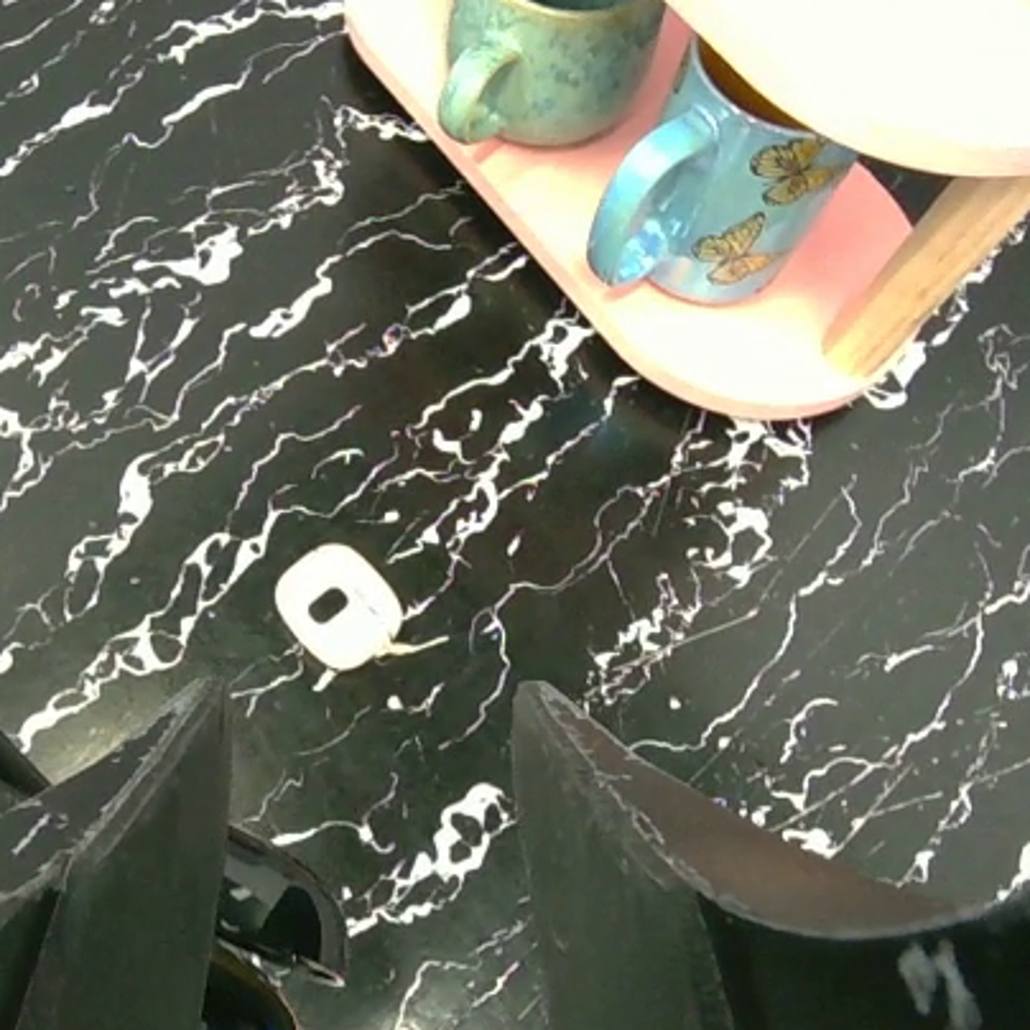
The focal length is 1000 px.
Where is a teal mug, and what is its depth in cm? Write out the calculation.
Pixel: (554, 29)
Edge pixels: (447, 48), (651, 48)
Size in pixels = 651 - 447 = 204 px
Physical size ~ 9.7 cm
Distance = focal length * physical size / size in pixels = 1000 * 9.7 / 204 = 47.5 cm
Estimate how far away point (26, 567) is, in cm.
45.8
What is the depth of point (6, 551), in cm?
46.1
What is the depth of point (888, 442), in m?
0.50
